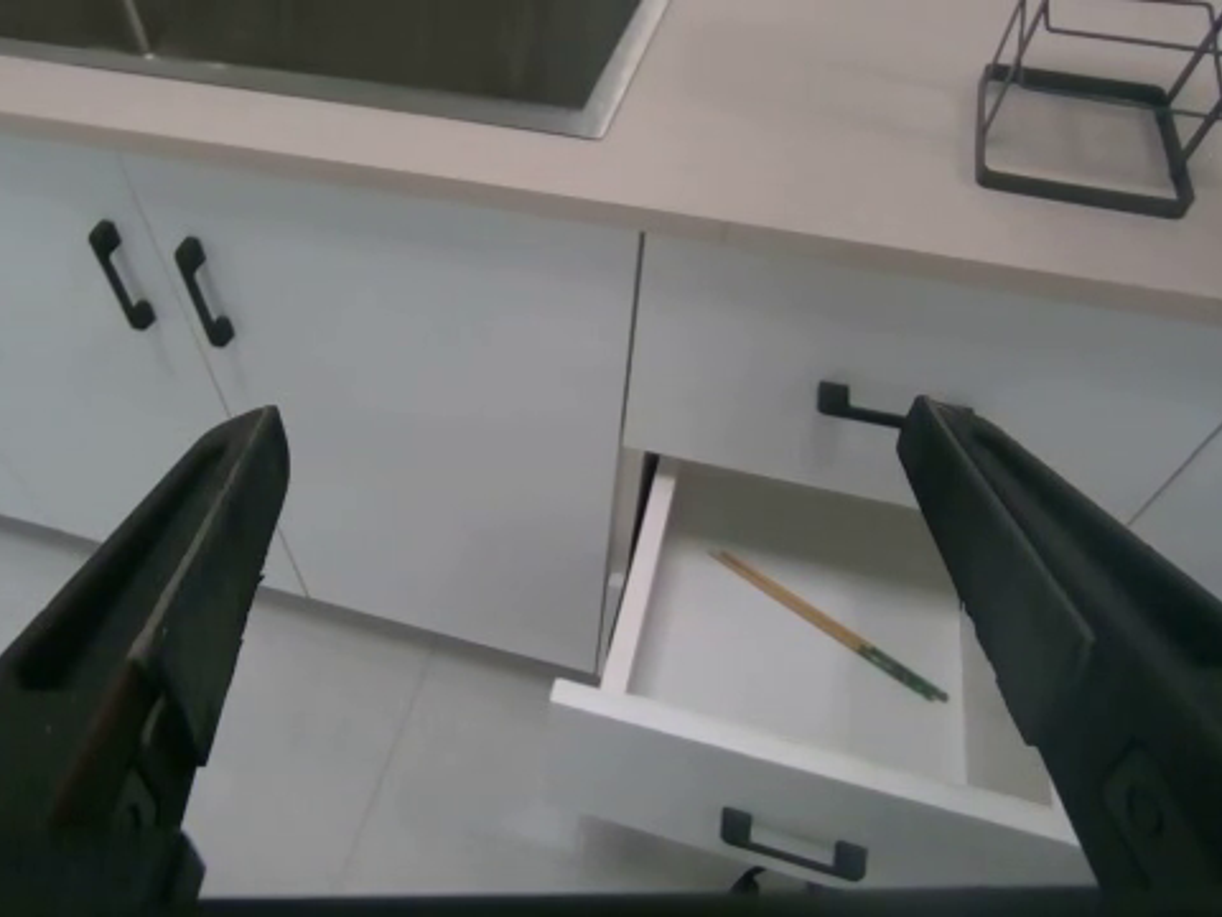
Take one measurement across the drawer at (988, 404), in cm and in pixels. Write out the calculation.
Actual span ≈ 36.3 cm
Opposite edges: (634, 345), (1202, 440)
Span in pixels = sqrt((1202 - 634)^2 + (440 - 345)^2) = 576 px
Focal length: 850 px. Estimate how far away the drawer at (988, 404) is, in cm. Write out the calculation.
Distance from the camera = focal length * actual span / span in pixels = 850 * 36.3 / 576 = 53.6 cm
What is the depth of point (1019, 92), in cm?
59.3
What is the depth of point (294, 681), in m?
1.101
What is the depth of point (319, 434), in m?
0.777
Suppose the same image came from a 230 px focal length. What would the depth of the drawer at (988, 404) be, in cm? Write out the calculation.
Distance from the camera = focal length * actual span / span in pixels = 230 * 36.3 / 576 = 14.5 cm
